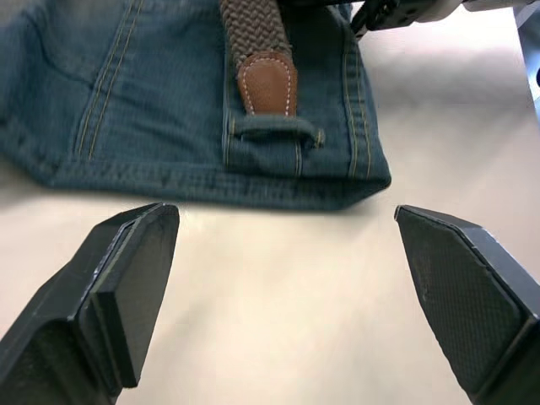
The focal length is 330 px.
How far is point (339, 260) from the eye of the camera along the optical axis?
17.2 centimetres

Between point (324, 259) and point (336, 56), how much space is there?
123 millimetres

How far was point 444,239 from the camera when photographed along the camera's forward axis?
0.247 feet

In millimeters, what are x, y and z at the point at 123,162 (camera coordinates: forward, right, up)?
(177, -78, 21)

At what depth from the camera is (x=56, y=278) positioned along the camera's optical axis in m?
0.060

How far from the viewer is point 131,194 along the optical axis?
17.1cm

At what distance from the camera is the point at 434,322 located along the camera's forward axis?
81 millimetres

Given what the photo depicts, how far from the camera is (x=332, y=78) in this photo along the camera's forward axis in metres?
0.197

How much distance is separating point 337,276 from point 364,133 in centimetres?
7.5

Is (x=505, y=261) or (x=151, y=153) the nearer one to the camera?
(x=505, y=261)

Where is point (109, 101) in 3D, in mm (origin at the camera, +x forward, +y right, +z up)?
(190, -92, 57)

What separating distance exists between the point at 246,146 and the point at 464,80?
0.210 meters

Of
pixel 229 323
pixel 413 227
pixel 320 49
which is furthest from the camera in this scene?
pixel 320 49

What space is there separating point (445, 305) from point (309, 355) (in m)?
0.083

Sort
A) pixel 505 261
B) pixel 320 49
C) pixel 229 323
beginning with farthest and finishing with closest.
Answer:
1. pixel 320 49
2. pixel 229 323
3. pixel 505 261

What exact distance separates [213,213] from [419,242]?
0.112m

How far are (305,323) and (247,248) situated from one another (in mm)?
46

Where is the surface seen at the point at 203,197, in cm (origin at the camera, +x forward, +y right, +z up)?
(17.0, -3.3, 0.2)

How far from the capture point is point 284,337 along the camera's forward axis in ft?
0.482

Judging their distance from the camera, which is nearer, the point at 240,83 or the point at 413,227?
the point at 413,227

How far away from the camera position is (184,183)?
17.1cm

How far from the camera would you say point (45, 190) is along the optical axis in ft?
0.541

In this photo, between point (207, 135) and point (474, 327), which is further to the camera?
point (207, 135)
